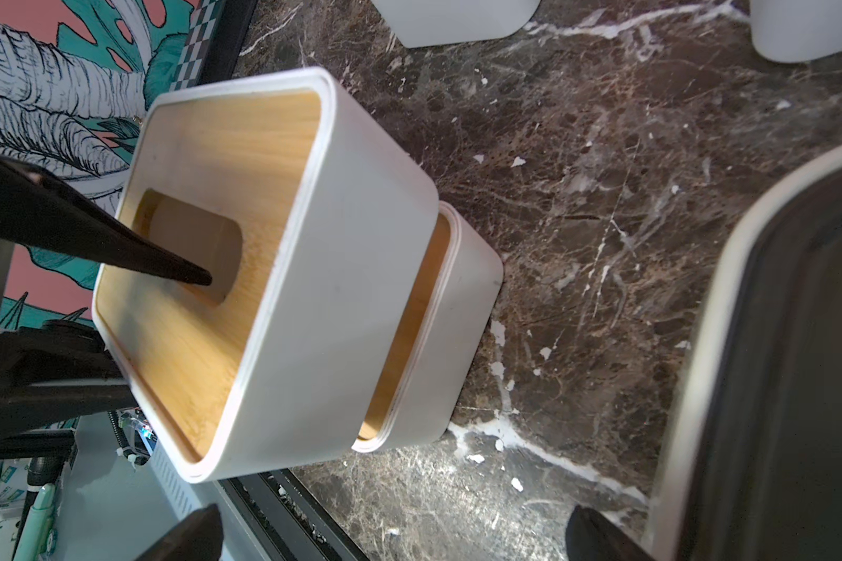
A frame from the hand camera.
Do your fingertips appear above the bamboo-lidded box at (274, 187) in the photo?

No

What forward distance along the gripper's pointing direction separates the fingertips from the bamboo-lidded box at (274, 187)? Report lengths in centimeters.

Approximately 5.1 cm

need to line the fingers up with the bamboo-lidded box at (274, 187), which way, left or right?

Left

